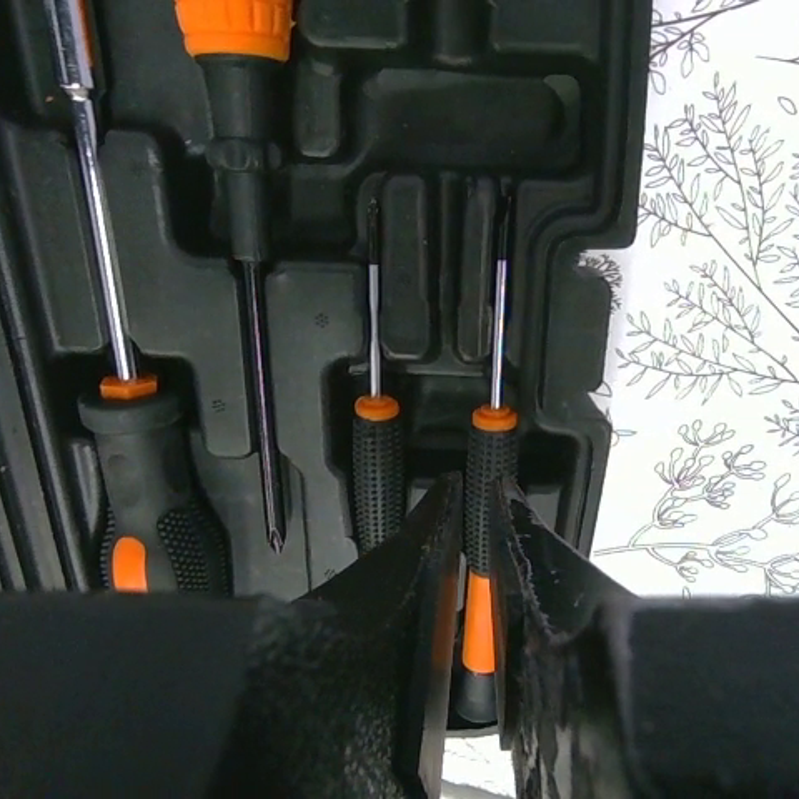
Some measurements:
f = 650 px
Using pixel coordinates with the origin at the top-left corner, does the black handle at (380, 491) have a smaller x value than the orange handle at (217, 25)?
=> no
If you had to nudge the orange handle at (217, 25) out of the gripper's reach, which direction, left or right, in the camera frame would you nudge it?
=> left
